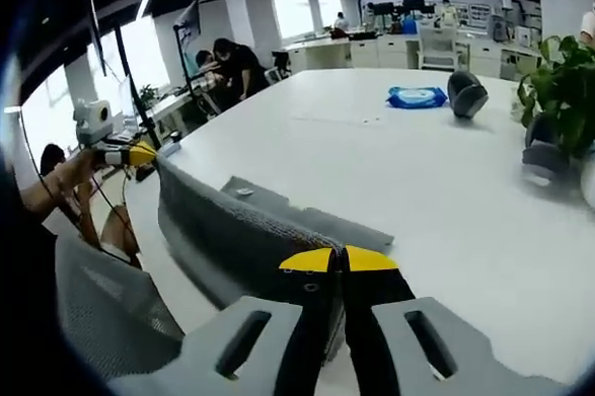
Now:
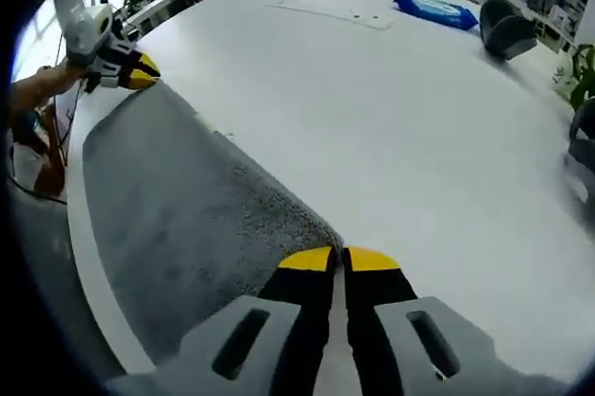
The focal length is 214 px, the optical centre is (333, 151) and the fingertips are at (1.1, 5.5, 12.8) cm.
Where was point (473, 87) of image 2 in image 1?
[449, 149]
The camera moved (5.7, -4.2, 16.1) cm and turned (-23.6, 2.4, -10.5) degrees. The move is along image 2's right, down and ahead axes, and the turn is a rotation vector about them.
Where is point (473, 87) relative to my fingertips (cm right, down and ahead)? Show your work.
Same point in image 1: (449, 149)
Lens distortion: too large to triangulate
Depth ~ 21.7 cm
Right of the camera ~ 17.6 cm
Down from the camera ~ -8.0 cm
From the fingertips = (right, down, depth) - fingertips = (17.6, -8.0, 21.7) - (1.1, 5.5, 12.8) = (16.5, -13.5, 8.9) cm
Between the fingers? no
